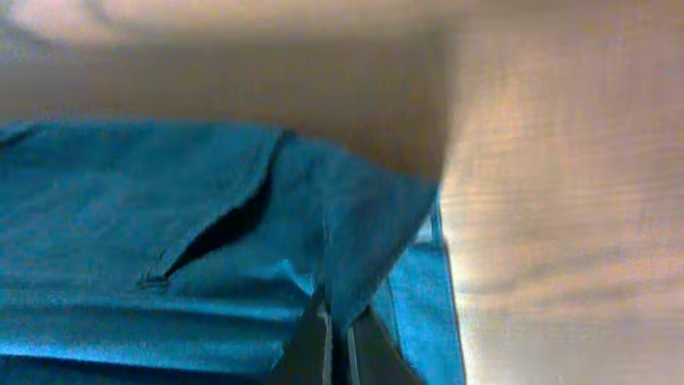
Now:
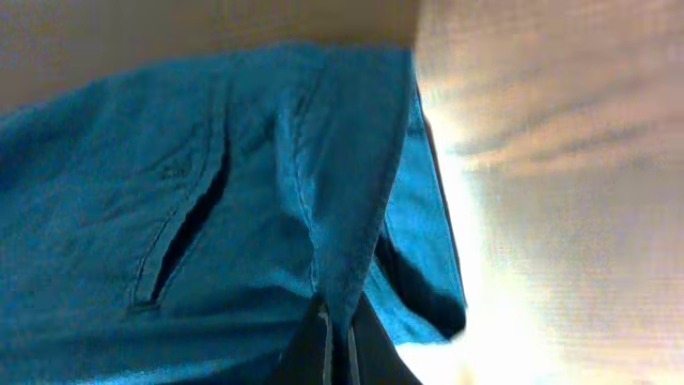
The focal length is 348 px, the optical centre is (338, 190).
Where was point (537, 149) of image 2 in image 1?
[540, 296]
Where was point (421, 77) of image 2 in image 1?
[444, 226]
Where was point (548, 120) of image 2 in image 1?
[550, 273]
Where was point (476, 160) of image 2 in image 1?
[486, 299]
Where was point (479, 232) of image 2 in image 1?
[487, 365]
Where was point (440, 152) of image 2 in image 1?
[456, 289]
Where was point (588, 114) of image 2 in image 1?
[582, 273]
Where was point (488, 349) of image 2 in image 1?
out of view
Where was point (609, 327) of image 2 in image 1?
out of view
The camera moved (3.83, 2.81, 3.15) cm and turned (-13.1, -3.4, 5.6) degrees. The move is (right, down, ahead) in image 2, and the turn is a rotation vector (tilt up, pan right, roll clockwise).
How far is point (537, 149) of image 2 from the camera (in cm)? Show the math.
Same point in image 1: (540, 296)
Lens distortion: small
Corrected for the turn = (540, 296) rotated by (13.1, 3.4, -5.6) degrees = (566, 195)
Disparity in y = 195 - 149 = 46 px
Pixels from centre = 195 - 190 = 5 px
Depth = (focal length * move down - pixels from centre * move ahead) / disparity = (348 * 2.81 - 5 * 3.15) / 46 = (977.88 - 15.75) / 46 = 962.13 / 46 = 20.9 cm
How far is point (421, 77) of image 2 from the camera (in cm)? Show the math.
Same point in image 1: (444, 226)
Lens distortion: small
Corrected for the turn = (444, 226) rotated by (13.1, 3.4, -5.6) degrees = (467, 134)
Disparity in y = 134 - 77 = 57 px
Pixels from centre = 134 - 190 = -56 px
Depth = (focal length * move down - pixels from centre * move ahead) / disparity = (348 * 2.81 - (-56) * 3.15) / 57 = (977.88 - (-176.4)) / 57 = 1154.28 / 57 = 20.3 cm
